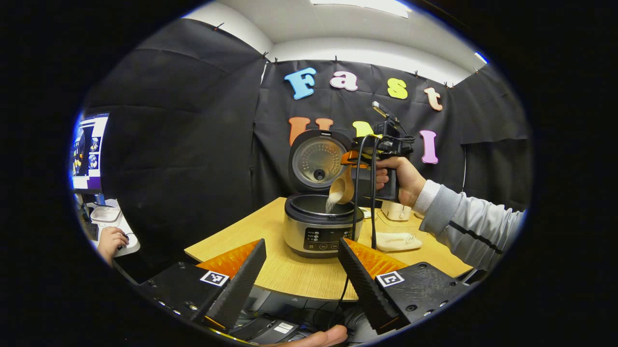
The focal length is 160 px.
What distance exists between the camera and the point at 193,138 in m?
0.637

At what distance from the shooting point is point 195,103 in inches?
22.80

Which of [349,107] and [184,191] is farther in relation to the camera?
[349,107]

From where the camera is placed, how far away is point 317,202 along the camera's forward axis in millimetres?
453

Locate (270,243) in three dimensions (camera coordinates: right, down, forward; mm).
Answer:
(-115, 233, 417)

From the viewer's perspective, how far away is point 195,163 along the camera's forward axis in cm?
67.7

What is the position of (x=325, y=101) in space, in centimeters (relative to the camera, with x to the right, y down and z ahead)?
(12.4, -61.2, 100.6)

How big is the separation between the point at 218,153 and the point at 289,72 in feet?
3.107

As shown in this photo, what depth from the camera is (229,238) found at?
1.284 feet

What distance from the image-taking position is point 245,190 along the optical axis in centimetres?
103.7

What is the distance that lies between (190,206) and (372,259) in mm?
909

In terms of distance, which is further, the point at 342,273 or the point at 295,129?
the point at 295,129

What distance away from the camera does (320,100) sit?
1.009m

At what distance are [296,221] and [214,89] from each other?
935 millimetres

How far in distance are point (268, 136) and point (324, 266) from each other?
97.4cm

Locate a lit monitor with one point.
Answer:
(87, 153)

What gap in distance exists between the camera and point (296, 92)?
1.023 m
